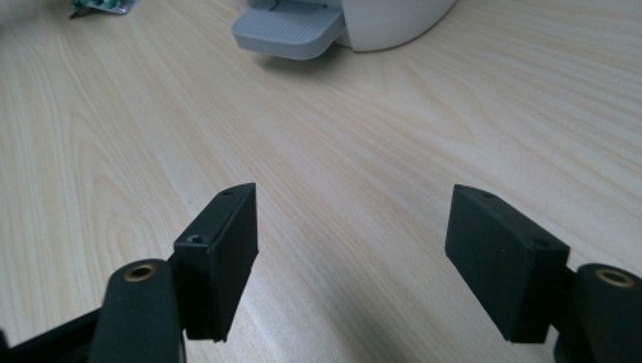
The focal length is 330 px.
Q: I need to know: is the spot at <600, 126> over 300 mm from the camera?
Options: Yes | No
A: No
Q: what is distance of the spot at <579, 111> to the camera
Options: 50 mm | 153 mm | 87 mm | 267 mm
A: 153 mm
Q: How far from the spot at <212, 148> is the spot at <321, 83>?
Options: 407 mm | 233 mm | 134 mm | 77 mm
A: 77 mm
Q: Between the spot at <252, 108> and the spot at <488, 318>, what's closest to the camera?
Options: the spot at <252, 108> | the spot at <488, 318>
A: the spot at <488, 318>
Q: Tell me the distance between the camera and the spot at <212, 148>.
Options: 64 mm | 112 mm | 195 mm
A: 195 mm
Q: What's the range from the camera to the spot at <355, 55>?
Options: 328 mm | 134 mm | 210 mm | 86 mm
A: 210 mm
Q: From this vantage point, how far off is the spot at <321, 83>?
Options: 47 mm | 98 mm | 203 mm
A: 203 mm
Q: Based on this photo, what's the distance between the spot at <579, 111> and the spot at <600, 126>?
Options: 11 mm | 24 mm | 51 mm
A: 11 mm
